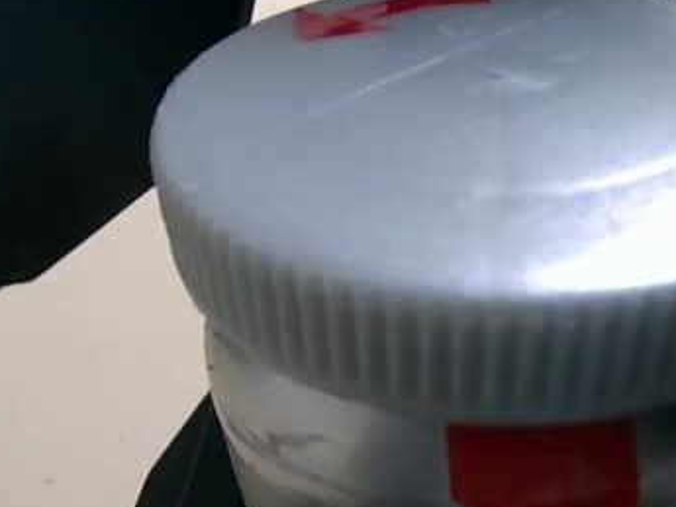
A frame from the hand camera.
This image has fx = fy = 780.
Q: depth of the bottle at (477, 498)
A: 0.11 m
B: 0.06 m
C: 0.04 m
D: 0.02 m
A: B
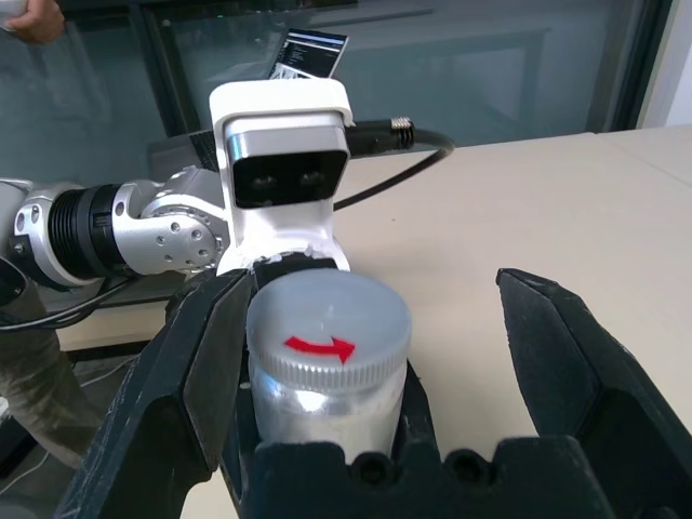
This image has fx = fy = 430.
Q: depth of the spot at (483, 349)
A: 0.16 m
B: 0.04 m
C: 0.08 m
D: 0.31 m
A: D
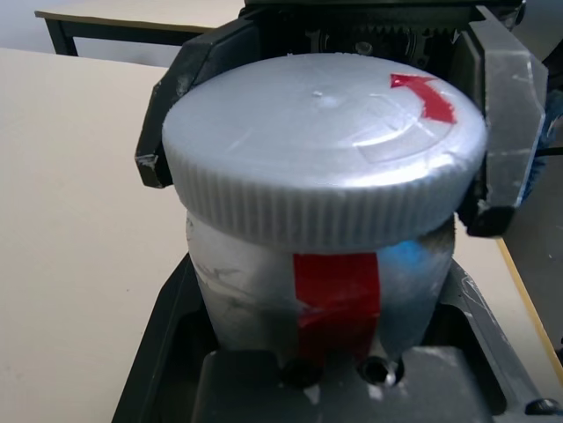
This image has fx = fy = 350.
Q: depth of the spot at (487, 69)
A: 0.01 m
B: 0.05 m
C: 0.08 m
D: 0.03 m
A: C
